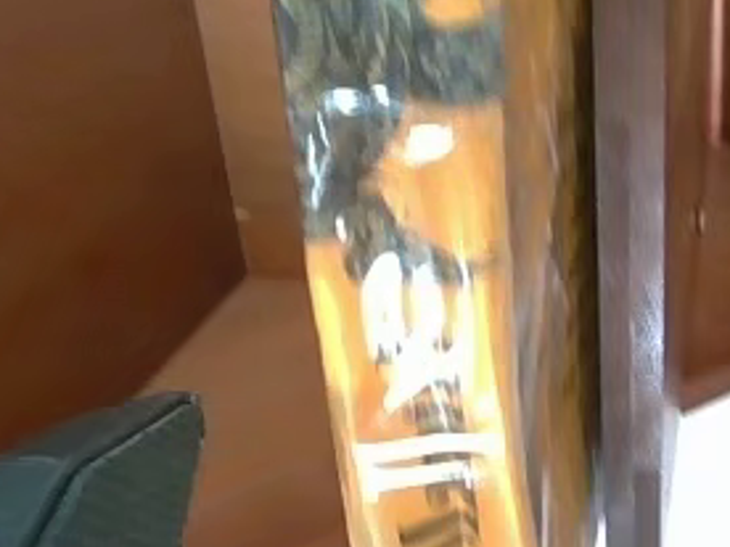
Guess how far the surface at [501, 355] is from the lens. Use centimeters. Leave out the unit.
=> 10.6
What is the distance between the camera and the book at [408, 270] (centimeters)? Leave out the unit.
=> 10.4
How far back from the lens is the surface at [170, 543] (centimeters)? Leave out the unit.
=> 9.8
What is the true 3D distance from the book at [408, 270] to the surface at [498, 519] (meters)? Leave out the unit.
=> 0.031
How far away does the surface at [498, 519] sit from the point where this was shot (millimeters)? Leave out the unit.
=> 114
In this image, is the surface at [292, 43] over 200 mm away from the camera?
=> no
